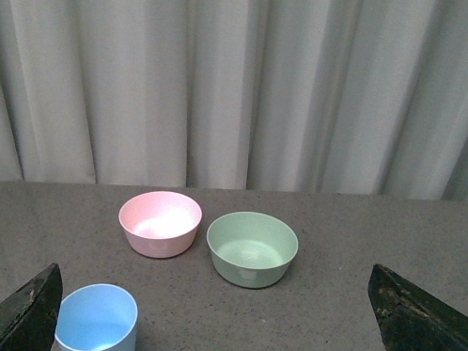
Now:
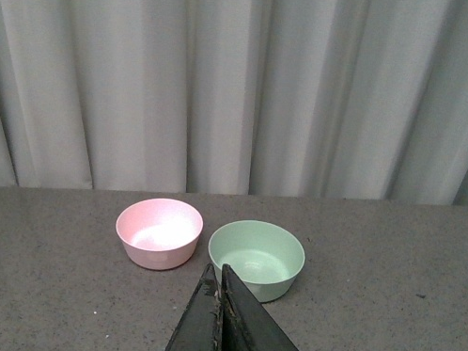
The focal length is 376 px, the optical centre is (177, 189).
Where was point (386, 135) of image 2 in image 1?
[378, 132]
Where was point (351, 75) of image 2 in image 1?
[344, 75]
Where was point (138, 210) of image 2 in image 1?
[140, 202]
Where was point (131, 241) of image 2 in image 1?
[133, 231]
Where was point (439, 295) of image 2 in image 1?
[426, 283]
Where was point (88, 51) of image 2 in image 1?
[93, 50]
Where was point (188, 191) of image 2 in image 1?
[188, 185]
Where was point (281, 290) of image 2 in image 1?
[275, 276]
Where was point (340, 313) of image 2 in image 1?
[331, 298]
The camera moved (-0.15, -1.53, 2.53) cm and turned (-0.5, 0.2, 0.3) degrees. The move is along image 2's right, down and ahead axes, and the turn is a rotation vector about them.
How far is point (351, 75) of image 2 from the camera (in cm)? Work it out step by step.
Match in image 1: (344, 75)
Lens distortion: small
Without the rotation = (344, 75) rotated by (0.5, -0.2, -0.3) degrees = (342, 71)
Parallax in x = 342 - 351 = -9 px, too small to triangulate
Estimated depth ≈ 59.5 cm
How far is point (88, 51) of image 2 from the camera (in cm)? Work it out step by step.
Match in image 1: (93, 50)
Lens distortion: small
Without the rotation = (93, 50) rotated by (0.5, -0.2, -0.3) degrees = (91, 47)
Parallax in y = 47 - 51 = -4 px, too small to triangulate
Estimated depth ≈ 56.7 cm
